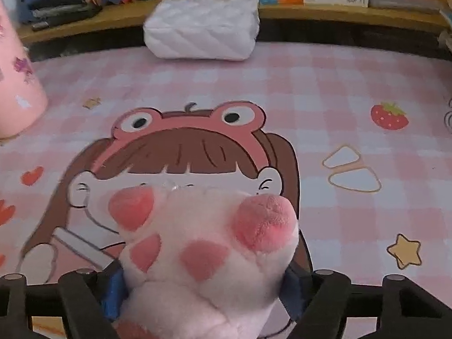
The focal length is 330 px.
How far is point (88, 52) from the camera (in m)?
0.442
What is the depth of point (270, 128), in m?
0.272
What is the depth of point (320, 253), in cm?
19.0
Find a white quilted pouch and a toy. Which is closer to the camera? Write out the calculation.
White quilted pouch: at (198, 27), depth ≈ 31.9 cm
Toy: at (206, 258), depth ≈ 10.4 cm
Comparison: 10.4 < 31.9
Closer to the camera: toy
